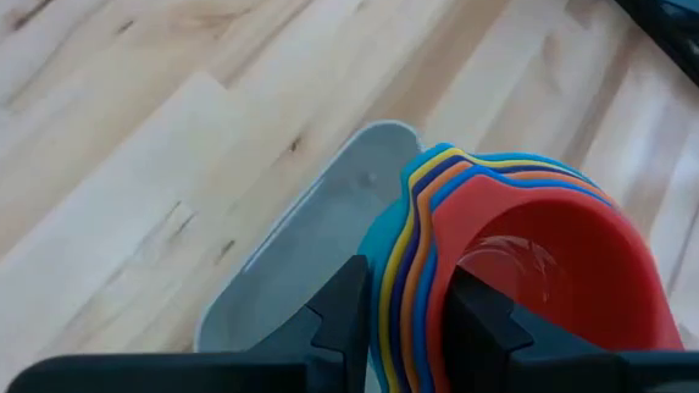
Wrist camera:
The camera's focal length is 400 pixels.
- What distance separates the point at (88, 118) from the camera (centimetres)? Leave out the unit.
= 21.9
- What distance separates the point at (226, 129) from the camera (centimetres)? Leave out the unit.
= 24.0
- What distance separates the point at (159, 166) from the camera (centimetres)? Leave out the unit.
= 22.5
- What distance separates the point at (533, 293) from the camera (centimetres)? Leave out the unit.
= 12.3
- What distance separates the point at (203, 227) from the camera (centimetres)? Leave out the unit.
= 22.5
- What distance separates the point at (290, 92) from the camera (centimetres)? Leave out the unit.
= 25.7
